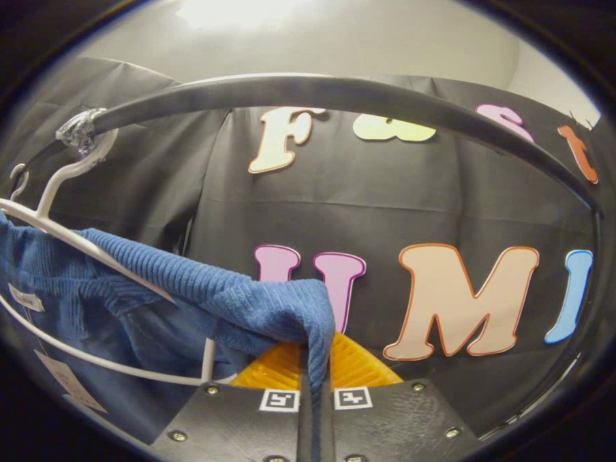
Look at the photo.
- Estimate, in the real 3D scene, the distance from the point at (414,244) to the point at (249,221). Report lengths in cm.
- It's about 44.4cm.
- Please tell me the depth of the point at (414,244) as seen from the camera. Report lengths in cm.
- 41.4cm, roughly.
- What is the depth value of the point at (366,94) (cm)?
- It's 6.3cm away.
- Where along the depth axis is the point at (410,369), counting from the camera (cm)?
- Depth: 35.6cm.
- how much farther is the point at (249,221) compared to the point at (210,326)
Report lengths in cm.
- The point at (249,221) is farther by 50.0cm.
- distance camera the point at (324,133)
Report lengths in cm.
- It's about 59.7cm away.
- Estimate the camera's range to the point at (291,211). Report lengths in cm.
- Roughly 56.2cm from the viewpoint.
